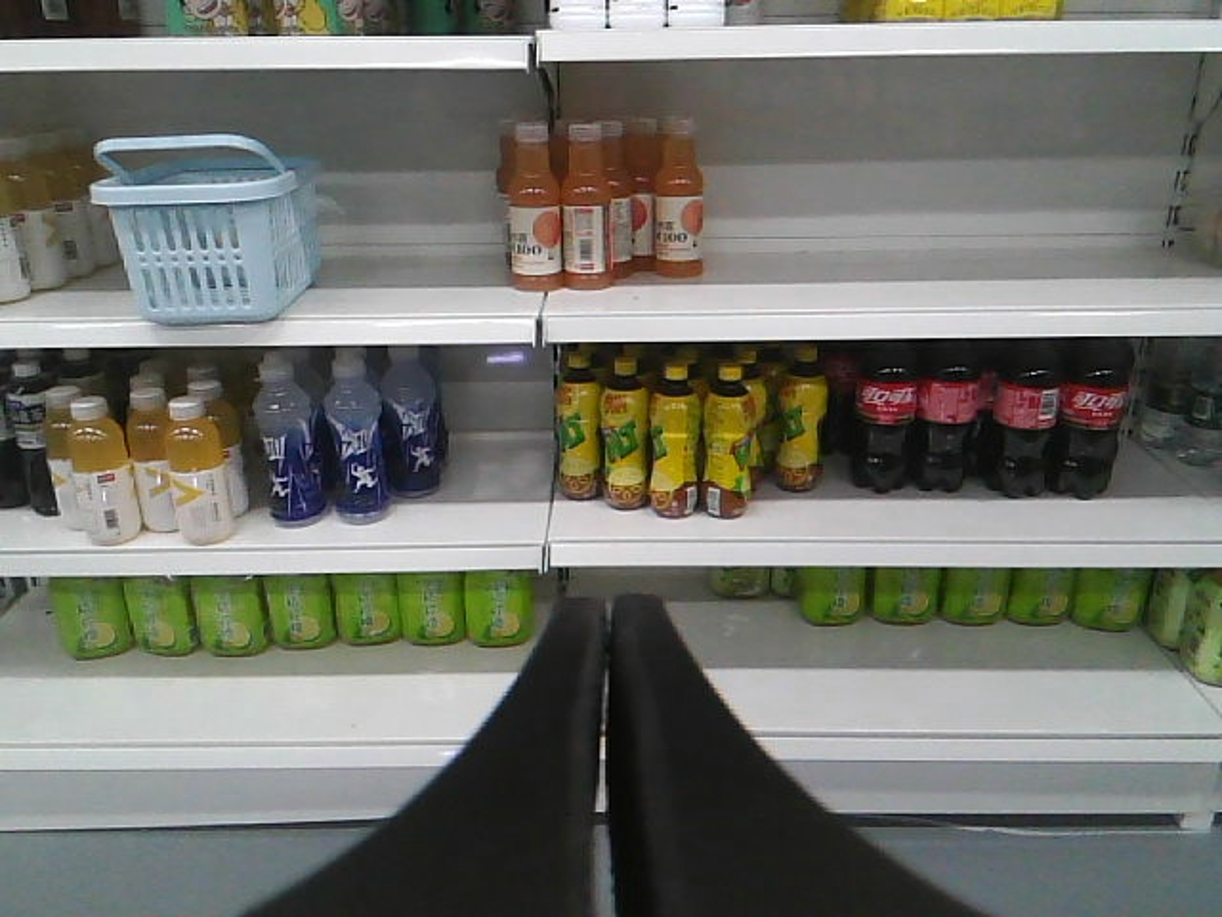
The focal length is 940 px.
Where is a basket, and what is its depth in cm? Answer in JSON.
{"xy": [218, 234], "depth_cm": 101.1}
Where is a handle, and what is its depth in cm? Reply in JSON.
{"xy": [197, 142], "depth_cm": 97.6}
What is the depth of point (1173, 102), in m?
1.31
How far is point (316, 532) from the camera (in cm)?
124.2
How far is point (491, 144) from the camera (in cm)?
135.9
